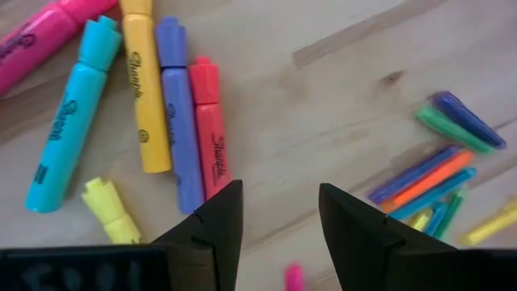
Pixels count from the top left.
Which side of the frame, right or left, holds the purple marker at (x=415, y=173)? Right
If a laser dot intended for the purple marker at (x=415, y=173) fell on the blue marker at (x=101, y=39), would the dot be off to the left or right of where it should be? Left
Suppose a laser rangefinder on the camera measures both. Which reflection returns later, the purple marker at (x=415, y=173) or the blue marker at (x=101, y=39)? The purple marker
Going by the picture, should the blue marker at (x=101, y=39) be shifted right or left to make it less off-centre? Right
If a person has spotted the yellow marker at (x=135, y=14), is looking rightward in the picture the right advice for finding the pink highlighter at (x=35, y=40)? No
